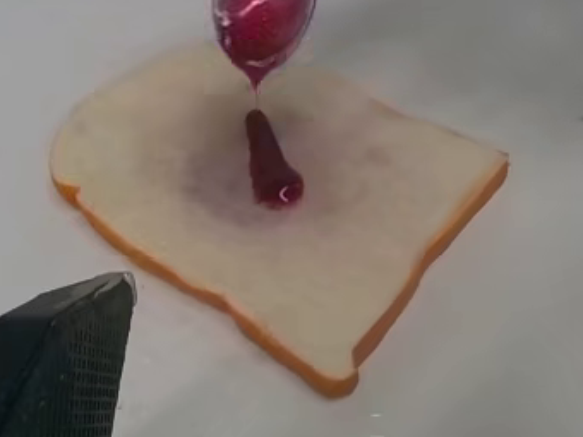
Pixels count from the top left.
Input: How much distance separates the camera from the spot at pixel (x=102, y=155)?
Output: Approx. 23.5 centimeters
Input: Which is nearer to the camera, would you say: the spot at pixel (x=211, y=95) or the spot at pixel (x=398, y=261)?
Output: The spot at pixel (x=398, y=261)
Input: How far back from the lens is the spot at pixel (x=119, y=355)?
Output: Approx. 10.0 centimeters
